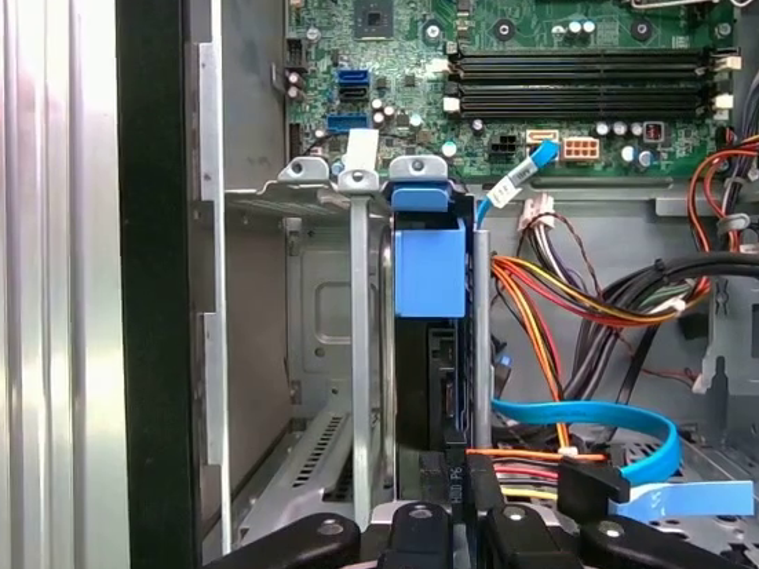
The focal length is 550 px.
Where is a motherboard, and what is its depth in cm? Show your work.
Position in the image: (477, 43)
Opposite edges: (287, 53), (729, 53)
Apparent size = 729 − 287 = 442 px
True size ≈ 23.5 cm
Depth = focal length × true size ÷ apparent size = 550 × 23.5 ÷ 442 = 29.2 cm
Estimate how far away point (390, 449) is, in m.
0.172
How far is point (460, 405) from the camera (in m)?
0.173
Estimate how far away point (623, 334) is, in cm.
31.4
